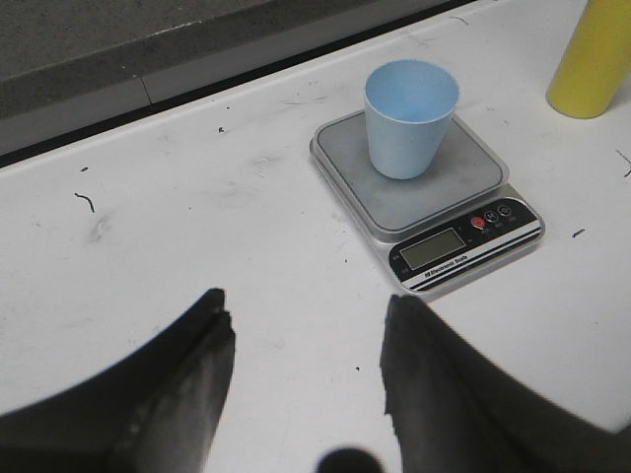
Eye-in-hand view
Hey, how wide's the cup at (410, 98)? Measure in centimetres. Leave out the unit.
6.5
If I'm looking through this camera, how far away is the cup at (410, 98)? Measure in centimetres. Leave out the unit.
42.6
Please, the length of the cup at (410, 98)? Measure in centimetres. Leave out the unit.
10.0
